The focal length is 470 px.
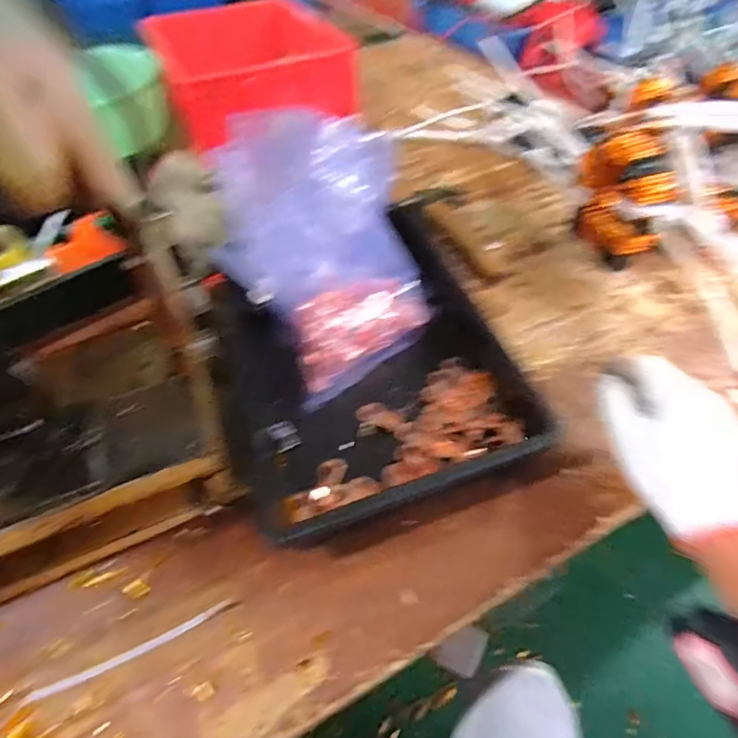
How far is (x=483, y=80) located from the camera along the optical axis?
0.936 metres

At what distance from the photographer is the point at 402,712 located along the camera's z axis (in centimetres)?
93.4

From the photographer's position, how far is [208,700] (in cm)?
34.8

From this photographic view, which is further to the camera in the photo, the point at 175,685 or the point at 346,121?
the point at 346,121

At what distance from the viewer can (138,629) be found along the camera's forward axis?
0.383 m

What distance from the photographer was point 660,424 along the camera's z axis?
1.100ft

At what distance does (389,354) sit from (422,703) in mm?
772

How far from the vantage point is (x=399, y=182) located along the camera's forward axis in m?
0.736

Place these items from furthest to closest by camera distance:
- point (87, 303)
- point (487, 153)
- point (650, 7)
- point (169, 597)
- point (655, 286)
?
point (650, 7) → point (487, 153) → point (87, 303) → point (655, 286) → point (169, 597)

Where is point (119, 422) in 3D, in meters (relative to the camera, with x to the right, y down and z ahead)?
(-0.192, 0.038, 0.390)

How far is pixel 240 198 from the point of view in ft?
1.656

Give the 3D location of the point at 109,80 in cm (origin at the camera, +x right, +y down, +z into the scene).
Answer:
(-41.8, -47.4, 76.6)

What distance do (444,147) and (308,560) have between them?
69.9cm

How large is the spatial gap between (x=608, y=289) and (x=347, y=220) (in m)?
0.329

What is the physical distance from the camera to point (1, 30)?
208mm

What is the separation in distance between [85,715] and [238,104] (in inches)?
29.35

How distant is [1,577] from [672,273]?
2.358 feet

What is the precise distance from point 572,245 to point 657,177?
0.460 ft

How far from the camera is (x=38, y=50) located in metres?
0.235

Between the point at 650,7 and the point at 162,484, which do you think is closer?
the point at 162,484

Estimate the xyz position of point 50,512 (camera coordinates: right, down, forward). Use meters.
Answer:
(-0.216, 0.095, 0.351)

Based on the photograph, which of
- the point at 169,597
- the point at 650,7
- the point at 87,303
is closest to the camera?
the point at 169,597

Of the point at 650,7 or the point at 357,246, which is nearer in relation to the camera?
the point at 357,246
